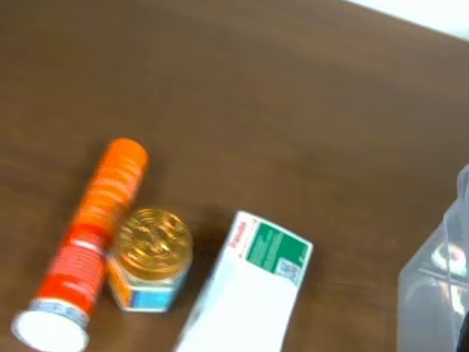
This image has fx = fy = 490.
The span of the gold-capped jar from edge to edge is 4.2 cm.
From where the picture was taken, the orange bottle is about 23.7 cm away.
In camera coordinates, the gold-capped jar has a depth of 24.4 cm.
